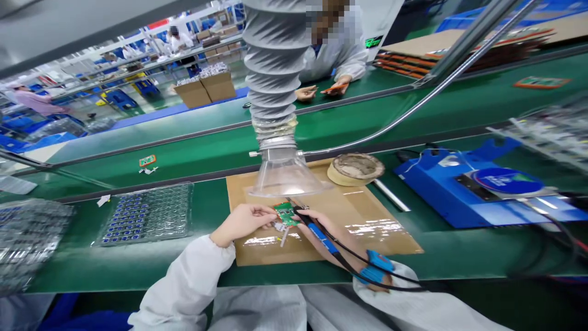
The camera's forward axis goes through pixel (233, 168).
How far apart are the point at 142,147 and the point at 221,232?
0.82m

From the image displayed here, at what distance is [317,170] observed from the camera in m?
0.45

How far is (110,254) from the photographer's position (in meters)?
0.43

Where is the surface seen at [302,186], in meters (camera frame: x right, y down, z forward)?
(0.141, 0.049, 0.297)

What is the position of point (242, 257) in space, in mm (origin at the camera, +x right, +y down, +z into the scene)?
(22, 273, 338)

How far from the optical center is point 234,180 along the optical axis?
0.49 m

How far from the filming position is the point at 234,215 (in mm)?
322

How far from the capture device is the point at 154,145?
0.84 meters

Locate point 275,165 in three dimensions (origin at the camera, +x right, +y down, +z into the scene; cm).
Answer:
(9.1, -0.7, 31.3)

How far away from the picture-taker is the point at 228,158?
0.75 m

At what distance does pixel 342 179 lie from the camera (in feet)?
1.19

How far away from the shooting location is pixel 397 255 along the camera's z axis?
0.942ft

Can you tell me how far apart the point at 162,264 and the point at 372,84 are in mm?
1290

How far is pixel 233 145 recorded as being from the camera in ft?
2.43

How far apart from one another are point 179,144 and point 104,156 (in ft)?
1.85

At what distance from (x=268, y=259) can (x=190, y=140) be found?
730 millimetres
